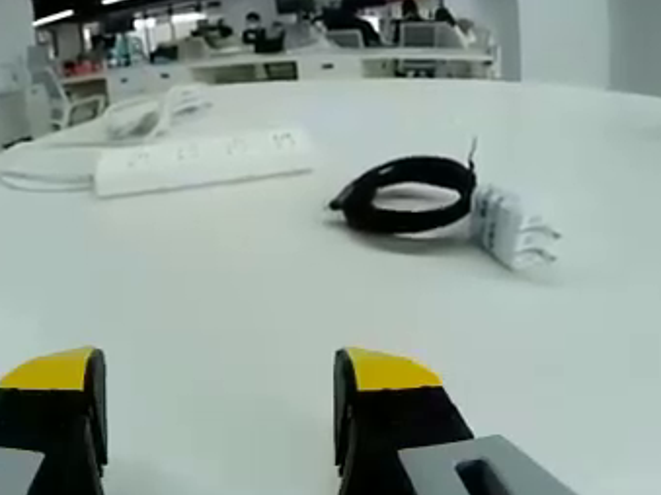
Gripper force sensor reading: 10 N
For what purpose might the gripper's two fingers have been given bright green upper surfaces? The upper surfaces of the gripper's fingers are yellow, not green.
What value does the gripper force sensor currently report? 10 N
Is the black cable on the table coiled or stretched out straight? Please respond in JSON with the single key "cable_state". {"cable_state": "coiled"}
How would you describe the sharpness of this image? Soft and somewhat blurry.
depth from camera for the white desk seen at 242,297 214 mm
How far does the camera sit from the point at 80,316? 189 mm
What's farther from the viewpoint: the white power strip seen at 201,160 or the white charger seen at 509,227? the white power strip
